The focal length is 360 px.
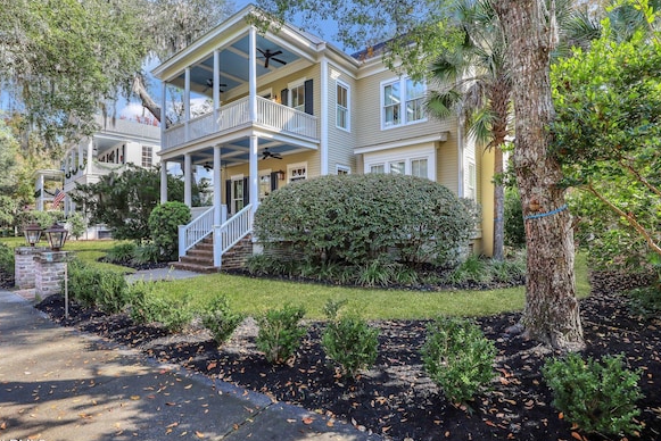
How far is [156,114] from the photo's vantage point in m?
17.0

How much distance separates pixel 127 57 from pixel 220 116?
2.93 meters

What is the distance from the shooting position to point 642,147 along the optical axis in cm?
278

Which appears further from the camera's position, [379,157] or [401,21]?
[379,157]

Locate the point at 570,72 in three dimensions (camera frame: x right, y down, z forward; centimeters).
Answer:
(200, -124, 313)

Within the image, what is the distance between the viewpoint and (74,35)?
7.98 meters

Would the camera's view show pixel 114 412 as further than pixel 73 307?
No

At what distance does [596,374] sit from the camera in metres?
2.17

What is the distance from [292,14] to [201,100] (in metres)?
17.1

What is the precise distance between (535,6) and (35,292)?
8599mm

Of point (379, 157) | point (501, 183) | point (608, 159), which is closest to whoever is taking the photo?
point (608, 159)

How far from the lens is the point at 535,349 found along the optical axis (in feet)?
10.9

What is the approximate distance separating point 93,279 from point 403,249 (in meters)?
5.86

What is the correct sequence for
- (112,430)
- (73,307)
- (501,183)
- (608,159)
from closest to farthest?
(112,430) → (608,159) → (501,183) → (73,307)

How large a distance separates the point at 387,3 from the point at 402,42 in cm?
67

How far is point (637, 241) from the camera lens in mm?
3867

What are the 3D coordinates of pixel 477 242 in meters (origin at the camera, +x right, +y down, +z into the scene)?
(4.65, 0.71, 11.74)

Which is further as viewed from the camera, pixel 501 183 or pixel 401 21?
pixel 401 21

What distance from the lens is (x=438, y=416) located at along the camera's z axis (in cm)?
241

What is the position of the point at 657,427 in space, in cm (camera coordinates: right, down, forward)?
(192, 122, 220)

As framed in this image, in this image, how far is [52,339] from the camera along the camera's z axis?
4.23 metres

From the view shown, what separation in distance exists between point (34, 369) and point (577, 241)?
621 cm

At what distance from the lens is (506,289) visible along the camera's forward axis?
7.00 m
